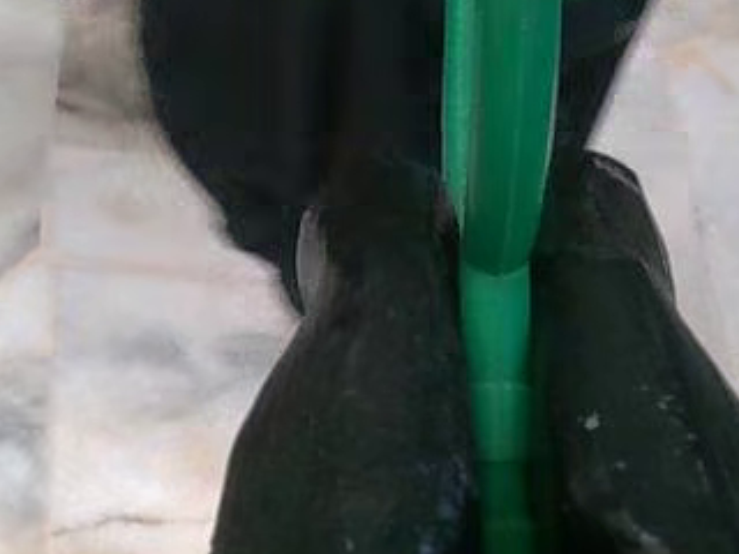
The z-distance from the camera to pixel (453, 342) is 6.7 cm.
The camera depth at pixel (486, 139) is 6.8 cm.
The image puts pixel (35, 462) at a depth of 81.7 cm.
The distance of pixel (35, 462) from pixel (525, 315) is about 81.6 cm.
